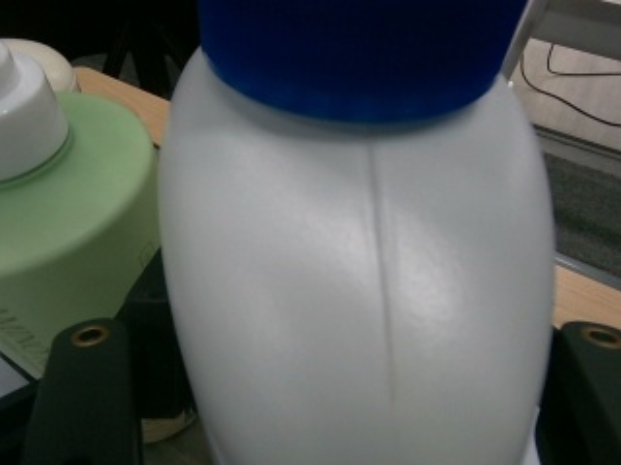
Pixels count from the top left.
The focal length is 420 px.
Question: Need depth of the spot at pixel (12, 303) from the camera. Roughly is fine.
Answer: 107 mm

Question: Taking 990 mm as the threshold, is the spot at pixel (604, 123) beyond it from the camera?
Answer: Yes

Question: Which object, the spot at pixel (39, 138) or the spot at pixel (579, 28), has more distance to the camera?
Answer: The spot at pixel (579, 28)

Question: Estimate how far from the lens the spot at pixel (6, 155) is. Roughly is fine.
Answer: 102 mm

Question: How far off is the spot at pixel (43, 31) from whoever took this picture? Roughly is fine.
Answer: 1334 mm

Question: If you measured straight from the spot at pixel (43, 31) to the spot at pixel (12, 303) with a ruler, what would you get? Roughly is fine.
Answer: 1625 mm

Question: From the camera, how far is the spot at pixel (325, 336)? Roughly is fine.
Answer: 58 mm

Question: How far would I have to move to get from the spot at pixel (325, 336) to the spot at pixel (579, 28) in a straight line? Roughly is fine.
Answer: 1611 mm

